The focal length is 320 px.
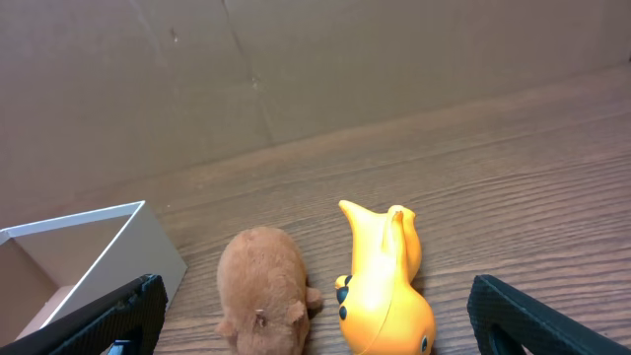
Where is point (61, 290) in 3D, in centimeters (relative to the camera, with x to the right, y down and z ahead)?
(-32.3, 14.7, 40.7)

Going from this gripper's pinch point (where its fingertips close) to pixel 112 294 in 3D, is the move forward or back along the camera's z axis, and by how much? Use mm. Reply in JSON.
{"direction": "back", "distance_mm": 18}

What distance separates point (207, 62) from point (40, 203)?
495mm

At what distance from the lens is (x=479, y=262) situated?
11.50 inches

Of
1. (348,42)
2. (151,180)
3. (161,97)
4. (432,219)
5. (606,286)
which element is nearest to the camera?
(606,286)

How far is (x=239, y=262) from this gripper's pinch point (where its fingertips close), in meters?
0.169

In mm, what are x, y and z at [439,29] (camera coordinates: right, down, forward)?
(211, -245, 529)

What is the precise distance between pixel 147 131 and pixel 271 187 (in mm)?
296

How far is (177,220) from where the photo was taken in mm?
487

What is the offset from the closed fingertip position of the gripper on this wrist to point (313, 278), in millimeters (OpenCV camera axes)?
(1, 69, 231)

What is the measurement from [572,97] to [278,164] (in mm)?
487

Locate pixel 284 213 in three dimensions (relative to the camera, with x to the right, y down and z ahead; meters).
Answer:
(-0.038, 0.050, 0.433)

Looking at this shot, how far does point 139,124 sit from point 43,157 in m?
0.218

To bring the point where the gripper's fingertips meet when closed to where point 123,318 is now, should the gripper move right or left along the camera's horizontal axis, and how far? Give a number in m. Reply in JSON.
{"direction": "left", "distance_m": 0.045}

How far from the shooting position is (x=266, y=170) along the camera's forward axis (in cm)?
55.5

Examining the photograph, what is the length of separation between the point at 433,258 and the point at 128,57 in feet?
1.856

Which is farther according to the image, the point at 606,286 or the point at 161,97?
the point at 161,97

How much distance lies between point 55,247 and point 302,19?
464 millimetres

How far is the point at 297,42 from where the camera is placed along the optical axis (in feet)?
1.761

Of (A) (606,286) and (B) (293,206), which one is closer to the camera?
(A) (606,286)

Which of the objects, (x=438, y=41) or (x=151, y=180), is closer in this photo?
(x=438, y=41)

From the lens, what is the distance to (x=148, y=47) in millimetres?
534

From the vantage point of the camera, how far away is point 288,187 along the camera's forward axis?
1.594ft

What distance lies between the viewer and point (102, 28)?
51.8 cm

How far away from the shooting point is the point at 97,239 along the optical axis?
1.176ft

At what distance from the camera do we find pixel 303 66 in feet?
1.827

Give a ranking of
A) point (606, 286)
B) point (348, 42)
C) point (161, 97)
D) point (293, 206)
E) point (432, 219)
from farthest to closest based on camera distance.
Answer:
point (161, 97), point (348, 42), point (293, 206), point (432, 219), point (606, 286)
